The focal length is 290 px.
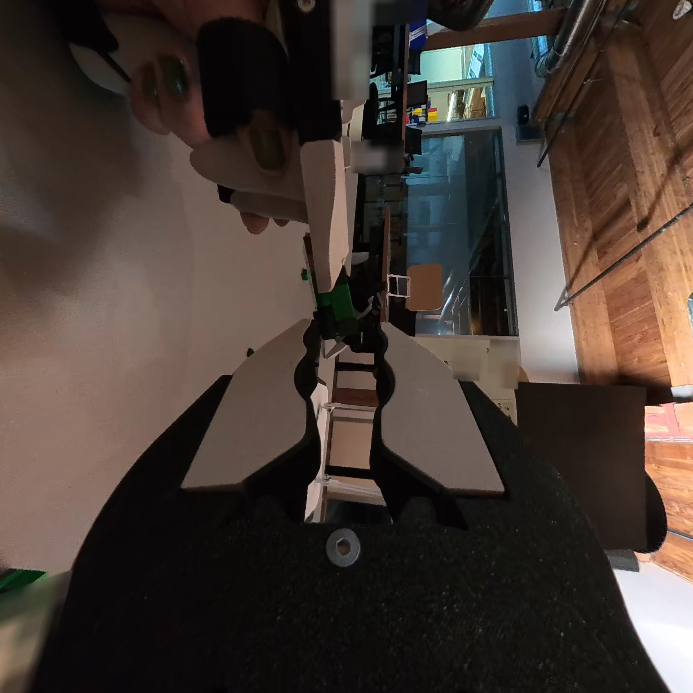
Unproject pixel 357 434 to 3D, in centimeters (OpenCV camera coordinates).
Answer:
(14.2, 116.4, 386.7)

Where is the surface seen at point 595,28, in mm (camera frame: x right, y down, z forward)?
(3050, -3905, 3569)

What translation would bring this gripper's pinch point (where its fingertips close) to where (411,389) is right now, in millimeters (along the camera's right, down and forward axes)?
(19, 23, -55)

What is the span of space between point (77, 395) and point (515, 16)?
19.123 ft

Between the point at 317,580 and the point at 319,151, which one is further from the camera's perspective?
the point at 319,151

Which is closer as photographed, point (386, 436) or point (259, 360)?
point (386, 436)

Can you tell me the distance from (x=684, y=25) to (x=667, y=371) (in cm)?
332.9

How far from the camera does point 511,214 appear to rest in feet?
14.21

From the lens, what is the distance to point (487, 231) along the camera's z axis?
4.55 meters

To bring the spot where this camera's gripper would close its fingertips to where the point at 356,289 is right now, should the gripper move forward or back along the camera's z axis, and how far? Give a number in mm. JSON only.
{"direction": "forward", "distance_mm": 407}

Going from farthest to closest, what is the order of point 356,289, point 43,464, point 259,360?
point 356,289
point 43,464
point 259,360

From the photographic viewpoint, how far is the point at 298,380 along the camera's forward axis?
0.09 metres

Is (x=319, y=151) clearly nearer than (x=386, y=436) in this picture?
No

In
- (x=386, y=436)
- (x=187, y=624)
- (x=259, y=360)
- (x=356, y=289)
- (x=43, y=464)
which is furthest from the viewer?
(x=356, y=289)

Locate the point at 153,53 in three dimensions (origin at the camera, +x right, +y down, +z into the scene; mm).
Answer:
(-77, -116, 115)

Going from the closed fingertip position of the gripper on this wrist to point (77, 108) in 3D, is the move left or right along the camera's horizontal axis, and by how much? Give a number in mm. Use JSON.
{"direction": "left", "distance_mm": 120}

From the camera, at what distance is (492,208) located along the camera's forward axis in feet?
15.12

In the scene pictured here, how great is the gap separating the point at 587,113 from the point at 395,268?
3.41 metres

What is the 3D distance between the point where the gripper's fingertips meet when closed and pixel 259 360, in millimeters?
55

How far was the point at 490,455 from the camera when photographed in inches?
2.73

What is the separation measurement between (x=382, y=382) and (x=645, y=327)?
4.40 metres

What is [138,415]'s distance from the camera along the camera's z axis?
16.6 cm

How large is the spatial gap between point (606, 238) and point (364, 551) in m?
5.13

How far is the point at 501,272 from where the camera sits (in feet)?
14.18

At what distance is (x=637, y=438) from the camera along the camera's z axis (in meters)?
0.52

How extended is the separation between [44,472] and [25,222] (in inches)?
3.96

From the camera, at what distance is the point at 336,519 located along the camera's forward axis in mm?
3696
